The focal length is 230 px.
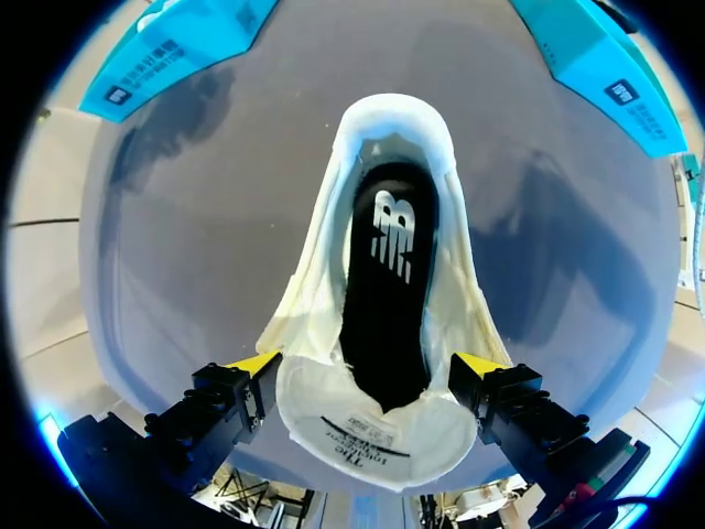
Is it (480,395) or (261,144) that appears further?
(261,144)

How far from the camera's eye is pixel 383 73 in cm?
16.8

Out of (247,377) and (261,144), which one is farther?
(261,144)

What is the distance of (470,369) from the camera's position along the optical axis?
0.272 feet

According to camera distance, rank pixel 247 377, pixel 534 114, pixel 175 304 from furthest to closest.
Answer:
1. pixel 175 304
2. pixel 534 114
3. pixel 247 377

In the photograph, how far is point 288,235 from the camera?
0.631 feet

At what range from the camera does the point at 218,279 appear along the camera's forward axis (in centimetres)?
20.0

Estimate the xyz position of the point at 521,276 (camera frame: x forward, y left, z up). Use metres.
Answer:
(0.190, -0.148, -0.005)

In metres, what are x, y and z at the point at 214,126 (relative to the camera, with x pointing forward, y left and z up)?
(0.179, 0.173, 0.162)

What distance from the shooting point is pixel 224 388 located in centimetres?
6.1

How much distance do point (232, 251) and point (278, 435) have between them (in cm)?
23.0

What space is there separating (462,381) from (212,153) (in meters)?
0.289

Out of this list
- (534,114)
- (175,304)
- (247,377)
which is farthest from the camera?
(175,304)

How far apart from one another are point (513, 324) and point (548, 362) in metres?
0.089

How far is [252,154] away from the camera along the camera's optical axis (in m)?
0.183

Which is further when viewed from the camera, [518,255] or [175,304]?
[175,304]

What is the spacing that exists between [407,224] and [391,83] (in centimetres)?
15.3

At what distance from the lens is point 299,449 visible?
0.226 metres

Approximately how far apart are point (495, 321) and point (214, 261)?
284 millimetres

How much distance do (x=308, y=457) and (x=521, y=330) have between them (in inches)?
12.00

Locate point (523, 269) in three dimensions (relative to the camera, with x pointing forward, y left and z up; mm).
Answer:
(189, -151, 1)

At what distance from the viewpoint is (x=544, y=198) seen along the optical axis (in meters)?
0.178

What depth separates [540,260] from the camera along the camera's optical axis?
0.612ft
